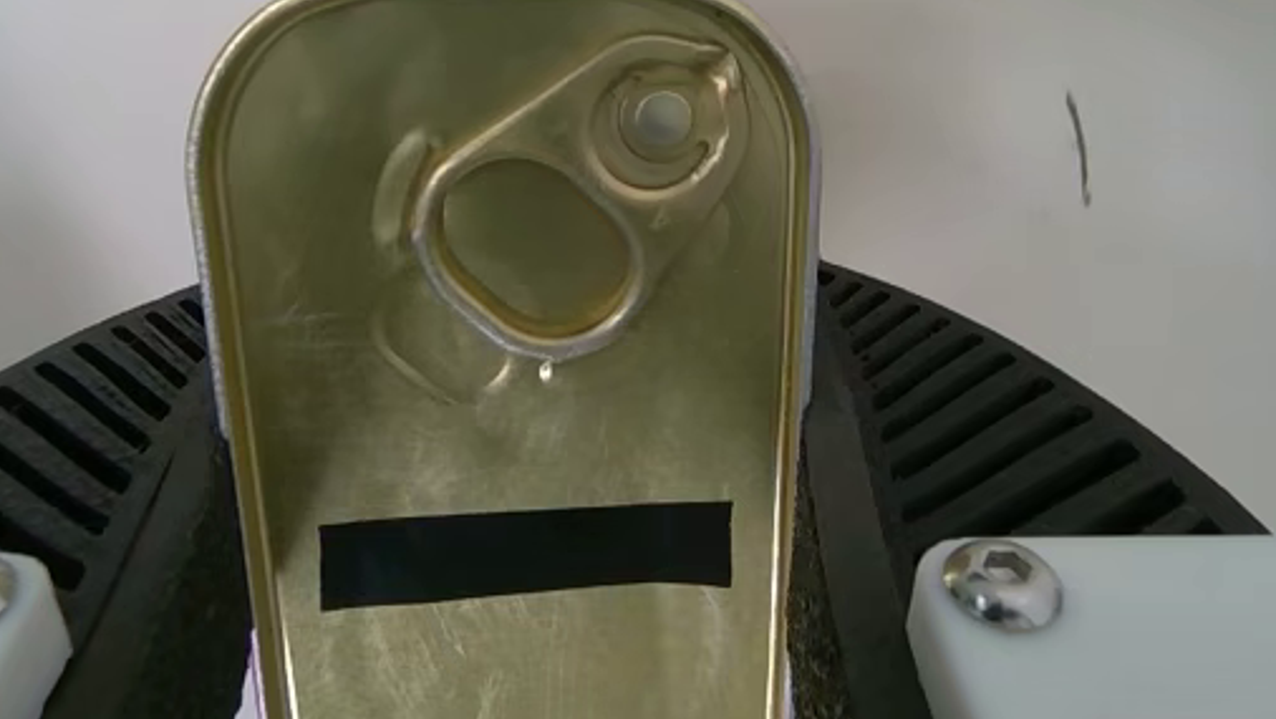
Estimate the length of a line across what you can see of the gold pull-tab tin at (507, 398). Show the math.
True span ≈ 5.2 cm
Edges: (220, 398), (803, 398)
Span in the image = 803 - 220 = 583 px
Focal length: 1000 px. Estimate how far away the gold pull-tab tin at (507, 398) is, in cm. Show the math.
Depth = focal length · true span / span in the image = 1000 · 5.2 / 583 = 8.9 cm
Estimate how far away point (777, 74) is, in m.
0.086
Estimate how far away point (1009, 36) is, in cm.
18.7
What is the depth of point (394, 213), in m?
0.086
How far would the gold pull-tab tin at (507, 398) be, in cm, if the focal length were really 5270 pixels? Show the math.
Depth = focal length · true span / span in the image = 5270 · 5.2 / 583 = 47.0 cm
